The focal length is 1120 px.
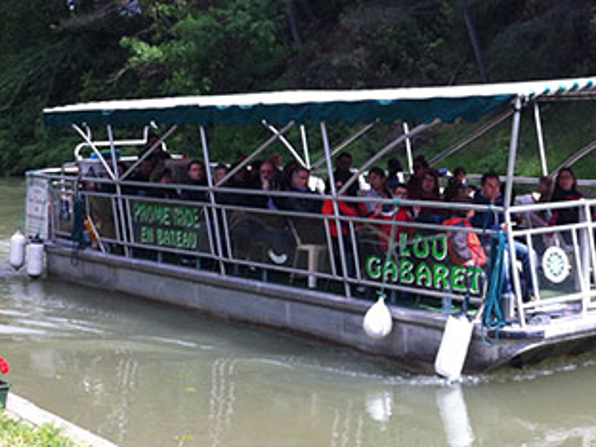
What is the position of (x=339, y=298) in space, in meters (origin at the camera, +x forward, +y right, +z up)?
(10.54, 0.39, -0.71)

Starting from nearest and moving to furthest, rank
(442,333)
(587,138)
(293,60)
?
(442,333)
(587,138)
(293,60)

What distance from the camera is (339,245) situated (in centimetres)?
1053

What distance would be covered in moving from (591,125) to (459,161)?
3.52 m

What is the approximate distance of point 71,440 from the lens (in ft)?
21.6

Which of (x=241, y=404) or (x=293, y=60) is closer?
(x=241, y=404)

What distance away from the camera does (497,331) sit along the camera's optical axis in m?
8.93

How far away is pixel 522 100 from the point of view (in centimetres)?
858

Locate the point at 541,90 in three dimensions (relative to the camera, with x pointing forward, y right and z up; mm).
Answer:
(8569, 1887, 1032)

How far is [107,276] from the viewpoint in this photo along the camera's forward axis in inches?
569

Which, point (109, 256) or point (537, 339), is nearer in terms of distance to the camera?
point (537, 339)

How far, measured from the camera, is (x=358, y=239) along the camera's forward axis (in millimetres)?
10369

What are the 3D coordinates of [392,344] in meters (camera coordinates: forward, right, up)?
(10.03, 0.85, -1.09)

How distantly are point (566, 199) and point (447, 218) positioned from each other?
1.11 metres

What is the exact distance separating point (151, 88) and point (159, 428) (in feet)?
106

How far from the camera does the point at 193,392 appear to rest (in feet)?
31.1

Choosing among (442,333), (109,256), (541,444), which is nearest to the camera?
(541,444)

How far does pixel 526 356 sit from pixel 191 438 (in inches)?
117

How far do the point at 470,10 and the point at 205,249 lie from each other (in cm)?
2111

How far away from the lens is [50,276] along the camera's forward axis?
52.2ft

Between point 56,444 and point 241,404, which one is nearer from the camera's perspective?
point 56,444

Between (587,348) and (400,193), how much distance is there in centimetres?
231

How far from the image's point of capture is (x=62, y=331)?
12258mm
